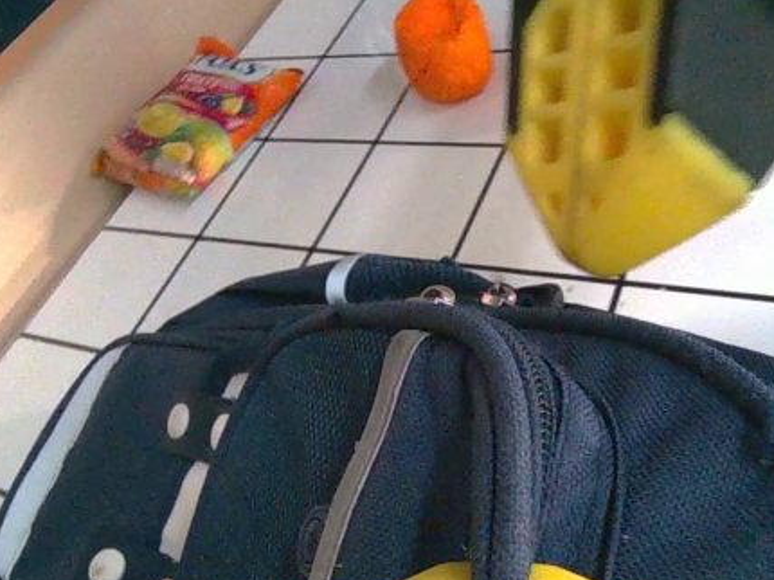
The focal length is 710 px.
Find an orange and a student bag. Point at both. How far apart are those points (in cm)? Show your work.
Orange: at (445, 44), depth ≈ 46.5 cm
Student bag: at (693, 526), depth ≈ 9.7 cm
Difference across the image ≈ 22.9 cm
Depth difference = 46.5 − 9.7 = 36.8 cm
Straight-line distance = √(difference across the image² + depth difference²) = √(22.9² + 36.8²) = 43.3 cm
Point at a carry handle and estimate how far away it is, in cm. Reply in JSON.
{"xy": [504, 454], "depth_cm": 8.4}
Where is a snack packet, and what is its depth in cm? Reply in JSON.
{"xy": [198, 112], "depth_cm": 52.9}
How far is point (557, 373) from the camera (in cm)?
10.9
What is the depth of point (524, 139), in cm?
16.7
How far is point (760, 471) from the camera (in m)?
0.10
